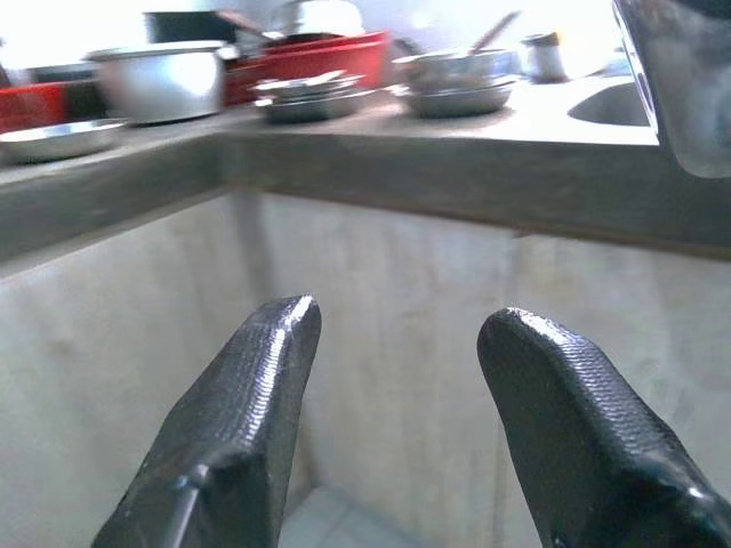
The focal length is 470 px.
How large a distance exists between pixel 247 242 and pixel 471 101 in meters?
0.400

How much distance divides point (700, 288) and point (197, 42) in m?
0.809

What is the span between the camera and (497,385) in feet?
0.317

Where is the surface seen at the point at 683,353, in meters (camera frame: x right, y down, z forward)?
(0.289, 0.075, 0.425)

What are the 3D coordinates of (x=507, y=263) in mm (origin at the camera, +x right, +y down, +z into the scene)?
(148, -9, 497)

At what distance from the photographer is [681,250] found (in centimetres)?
38.1

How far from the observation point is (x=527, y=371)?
0.270ft

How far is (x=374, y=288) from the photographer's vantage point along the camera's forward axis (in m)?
0.644

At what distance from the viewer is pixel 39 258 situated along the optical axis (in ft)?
1.692

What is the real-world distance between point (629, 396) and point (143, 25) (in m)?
1.323

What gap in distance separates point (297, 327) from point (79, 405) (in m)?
0.636

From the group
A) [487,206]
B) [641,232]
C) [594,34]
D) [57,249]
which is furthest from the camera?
[594,34]

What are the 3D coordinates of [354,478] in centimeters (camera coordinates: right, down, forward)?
(-3.0, 41.5, 92.8)

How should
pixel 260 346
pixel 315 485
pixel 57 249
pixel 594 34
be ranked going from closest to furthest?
pixel 260 346, pixel 57 249, pixel 594 34, pixel 315 485

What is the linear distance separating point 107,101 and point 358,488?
87.5cm

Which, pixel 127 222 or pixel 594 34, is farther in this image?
pixel 594 34

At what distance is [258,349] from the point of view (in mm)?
73

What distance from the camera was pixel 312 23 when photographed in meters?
0.888

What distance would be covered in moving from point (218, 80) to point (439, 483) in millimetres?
814

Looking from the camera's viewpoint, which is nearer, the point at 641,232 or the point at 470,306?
the point at 641,232

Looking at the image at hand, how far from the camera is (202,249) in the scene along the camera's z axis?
67.9cm

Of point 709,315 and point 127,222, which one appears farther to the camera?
point 127,222

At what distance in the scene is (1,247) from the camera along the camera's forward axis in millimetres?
487
